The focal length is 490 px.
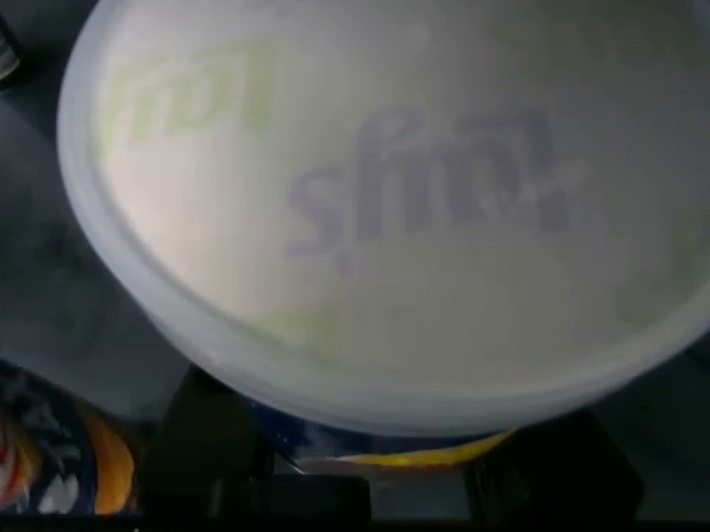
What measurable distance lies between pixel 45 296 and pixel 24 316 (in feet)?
0.05

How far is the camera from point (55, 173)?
31.8cm

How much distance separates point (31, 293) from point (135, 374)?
3.44 inches

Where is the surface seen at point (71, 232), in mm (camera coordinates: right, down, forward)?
(-180, -21, 294)

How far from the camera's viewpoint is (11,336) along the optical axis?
10.13 inches

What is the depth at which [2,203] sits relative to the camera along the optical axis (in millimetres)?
303

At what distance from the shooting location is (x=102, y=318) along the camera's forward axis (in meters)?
0.27

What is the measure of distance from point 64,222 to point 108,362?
4.22 inches

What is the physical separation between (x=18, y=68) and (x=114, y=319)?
0.23 meters

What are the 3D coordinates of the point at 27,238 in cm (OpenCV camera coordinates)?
(-20.7, -1.7, 29.0)

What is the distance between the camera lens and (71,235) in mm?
293

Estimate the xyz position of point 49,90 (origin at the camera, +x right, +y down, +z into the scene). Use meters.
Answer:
(-0.238, -0.137, 0.358)

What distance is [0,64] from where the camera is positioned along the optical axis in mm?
336

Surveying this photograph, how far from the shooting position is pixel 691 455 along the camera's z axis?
254mm

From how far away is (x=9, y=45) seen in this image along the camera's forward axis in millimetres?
339

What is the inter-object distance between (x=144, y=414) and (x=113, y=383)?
0.086ft

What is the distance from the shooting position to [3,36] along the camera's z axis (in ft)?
1.09
